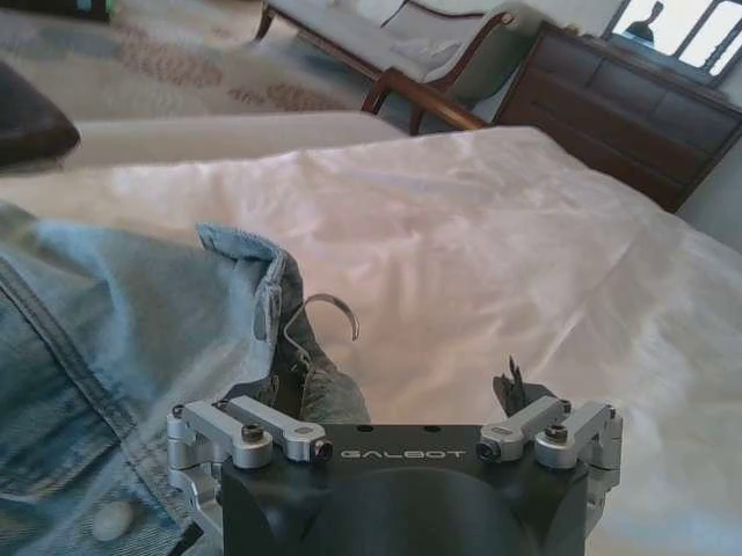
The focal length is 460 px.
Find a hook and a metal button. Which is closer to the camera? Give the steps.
Hook: pixel (326, 298), depth ≈ 42.4 cm
Metal button: pixel (111, 520), depth ≈ 22.0 cm
Depths: 22.0 < 42.4
Closer: metal button
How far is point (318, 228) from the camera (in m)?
0.511
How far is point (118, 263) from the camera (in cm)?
25.7
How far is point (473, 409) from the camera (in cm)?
40.5
